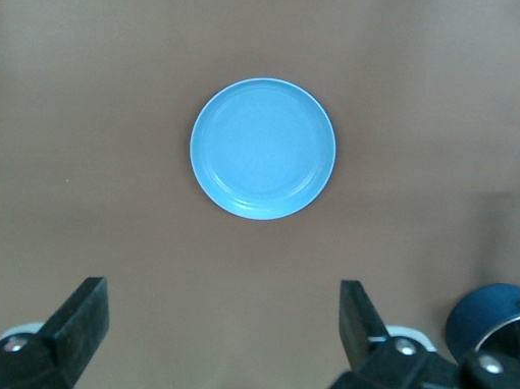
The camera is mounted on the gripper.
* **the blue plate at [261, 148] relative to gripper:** 0.03 meters to the right, 0.01 meters up and 0.39 meters forward
